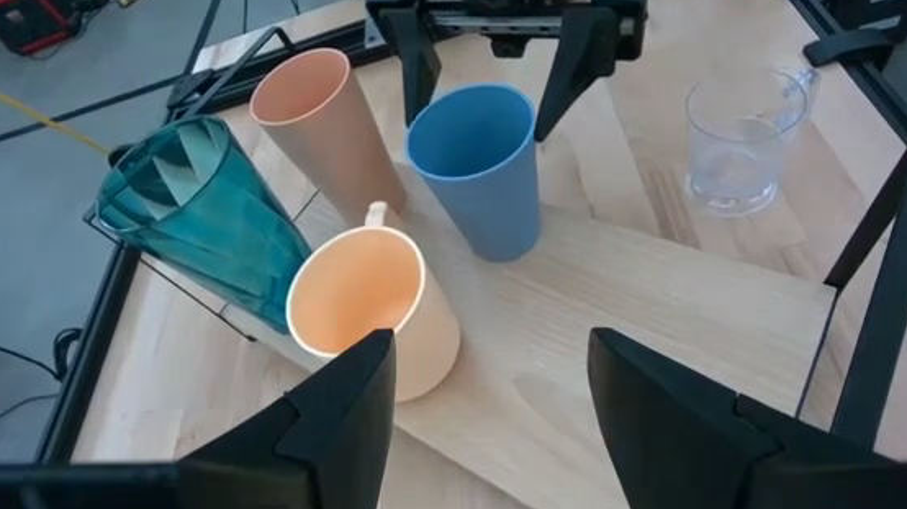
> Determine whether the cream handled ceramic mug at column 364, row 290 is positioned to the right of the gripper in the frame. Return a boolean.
false
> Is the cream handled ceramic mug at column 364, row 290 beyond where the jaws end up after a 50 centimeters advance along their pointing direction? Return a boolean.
false
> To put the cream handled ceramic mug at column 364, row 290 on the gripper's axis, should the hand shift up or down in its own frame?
down
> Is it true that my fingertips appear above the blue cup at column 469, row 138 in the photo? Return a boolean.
false
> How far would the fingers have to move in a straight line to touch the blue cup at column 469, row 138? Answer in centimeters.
26.4 centimeters
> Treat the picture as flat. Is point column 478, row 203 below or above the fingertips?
above
